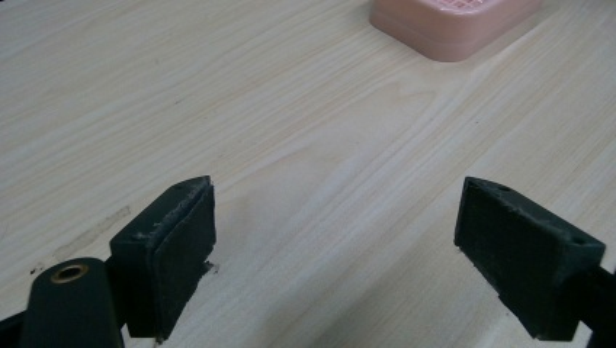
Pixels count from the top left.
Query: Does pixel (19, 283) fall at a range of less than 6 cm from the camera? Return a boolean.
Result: false
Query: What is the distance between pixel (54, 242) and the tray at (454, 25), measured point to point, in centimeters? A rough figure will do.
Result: about 26 cm
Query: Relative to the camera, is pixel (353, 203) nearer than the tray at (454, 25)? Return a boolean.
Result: true
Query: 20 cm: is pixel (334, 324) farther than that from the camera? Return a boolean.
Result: false
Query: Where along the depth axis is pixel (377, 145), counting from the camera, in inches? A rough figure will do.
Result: about 7 in
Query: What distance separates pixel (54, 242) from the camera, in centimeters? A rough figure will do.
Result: about 16 cm
